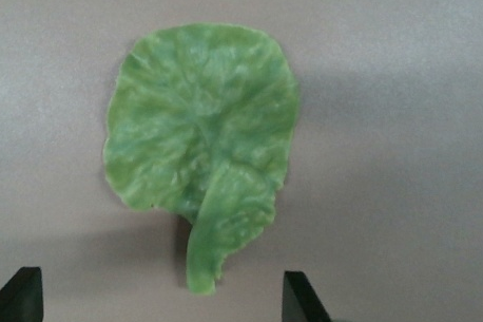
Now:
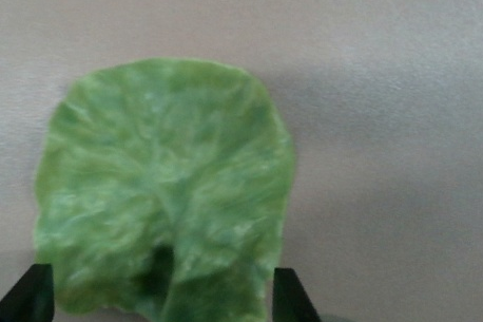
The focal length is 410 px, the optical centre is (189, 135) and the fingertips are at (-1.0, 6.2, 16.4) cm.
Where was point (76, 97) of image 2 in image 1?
[140, 50]
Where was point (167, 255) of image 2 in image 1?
[203, 169]
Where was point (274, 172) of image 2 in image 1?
[284, 110]
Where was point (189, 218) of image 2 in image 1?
[220, 141]
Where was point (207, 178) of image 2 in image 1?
[234, 113]
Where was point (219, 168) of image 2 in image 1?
[243, 105]
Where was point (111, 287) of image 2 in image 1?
[161, 191]
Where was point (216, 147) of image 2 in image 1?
[242, 90]
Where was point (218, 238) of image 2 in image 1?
[241, 157]
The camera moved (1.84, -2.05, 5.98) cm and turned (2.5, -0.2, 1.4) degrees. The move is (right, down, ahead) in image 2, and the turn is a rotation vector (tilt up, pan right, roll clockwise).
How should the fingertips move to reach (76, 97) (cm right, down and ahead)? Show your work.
Same point in image 1: (140, 50)
Lens distortion: small
Without the rotation = (140, 50) rotated by (-2.5, 0.2, -1.4) degrees = (140, 70)
Parallax in x = 140 - 76 = 64 px
Pixels from centre = 140 - 189 = -49 px
Depth = (focal length * move right - pixels from centre * move ahead) / parallax = (410 * 1.84 - (-49) * 5.98) / 64 = (754.4 - (-293.02)) / 64 = 1047.42 / 64 = 16.4 cm
Right of the camera = (x - centre x) * depth / focal length = (76 - 189) * 16.4 / 410 = -4.5 cm
Down from the camera = (y - centre y) * depth / focal length = (97 - 135) * 16.4 / 410 = -1.5 cm
From the fingertips = (right, down, depth) - fingertips = (-4.5, -1.5, 16.4) - (-1.0, 6.2, 16.4) = (-3.5, -7.7, 0.0) cm
Between the fingers? no
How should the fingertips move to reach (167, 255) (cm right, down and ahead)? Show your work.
Same point in image 1: (203, 169)
Lens distortion: small
Without the rotation = (203, 169) rotated by (-2.5, 0.2, -1.4) degrees = (206, 187)
Parallax in y = 187 - 255 = -68 px
Pixels from centre = 187 - 135 = 52 px
Depth = (focal length * move down - pixels from centre * move ahead) / parallax = (410 * (-2.05) - 52 * 5.98) / (-68) = (-840.5 - 310.96) / (-68) = -1151.46 / (-68) = 16.9 cm
Right of the camera = (x - centre x) * depth / focal length = (167 - 189) * 16.9 / 410 = -0.9 cm
Down from the camera = (y - centre y) * depth / focal length = (255 - 135) * 16.9 / 410 = 4.9 cm
From the fingertips = (right, down, depth) - fingertips = (-0.9, 4.9, 16.9) - (-1.0, 6.2, 16.4) = (0.1, -1.3, 0.5) cm
Between the fingers? maybe
